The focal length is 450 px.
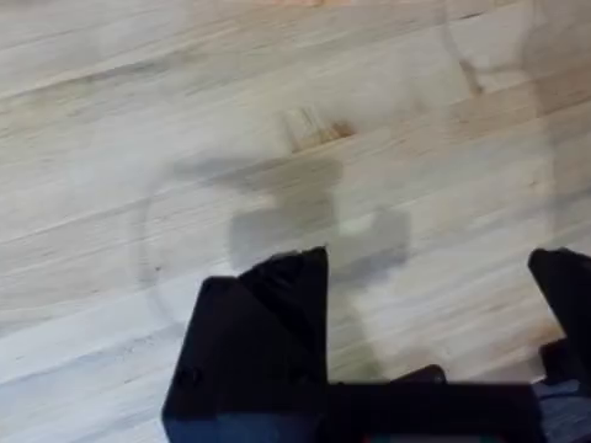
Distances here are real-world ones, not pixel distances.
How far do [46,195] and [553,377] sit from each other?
0.621 meters

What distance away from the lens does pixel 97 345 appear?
0.494 meters

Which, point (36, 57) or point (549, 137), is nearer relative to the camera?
point (36, 57)

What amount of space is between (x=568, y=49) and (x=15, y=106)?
2.035 ft

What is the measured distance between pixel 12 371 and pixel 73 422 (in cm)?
8.3

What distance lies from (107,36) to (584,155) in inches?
22.12

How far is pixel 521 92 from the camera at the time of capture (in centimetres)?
51.9

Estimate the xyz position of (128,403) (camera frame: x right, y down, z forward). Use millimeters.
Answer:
(-180, 197, 500)

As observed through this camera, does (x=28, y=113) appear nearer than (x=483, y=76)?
Yes

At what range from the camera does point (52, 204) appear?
48.4cm

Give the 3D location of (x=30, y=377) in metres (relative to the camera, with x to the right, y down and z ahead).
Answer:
(-0.277, 0.164, 0.491)

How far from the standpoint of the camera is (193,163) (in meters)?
0.493

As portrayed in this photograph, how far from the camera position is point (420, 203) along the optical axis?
51.6 cm

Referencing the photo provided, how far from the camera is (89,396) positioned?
49.6 cm

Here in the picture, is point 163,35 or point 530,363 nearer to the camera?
point 163,35

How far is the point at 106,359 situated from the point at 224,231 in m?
0.186

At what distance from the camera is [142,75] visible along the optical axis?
1.592 ft

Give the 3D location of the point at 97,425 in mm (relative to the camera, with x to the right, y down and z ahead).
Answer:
(-212, 220, 498)

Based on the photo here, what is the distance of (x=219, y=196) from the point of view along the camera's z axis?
0.497m

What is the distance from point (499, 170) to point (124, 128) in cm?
42.5

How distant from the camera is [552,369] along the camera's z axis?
1.751 feet
